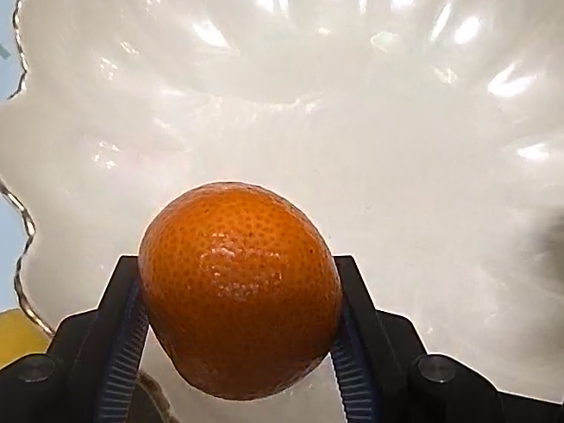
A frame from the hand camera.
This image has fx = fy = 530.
An arrow in the image starts at the orange at (x=239, y=274) and ends at the lemon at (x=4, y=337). Ignoring vertical movement, which way does it point, left or right?
=> Left
Imagine a barrier running down the right edge of the frame. Which would be nearer to it sideways, the orange at (x=239, y=274) or the lemon?
=> The orange
If depth is the z coordinate along the optical axis, pointing away from the lens, is the depth of the orange at (x=239, y=274) lower than that of the lemon?
=> Yes
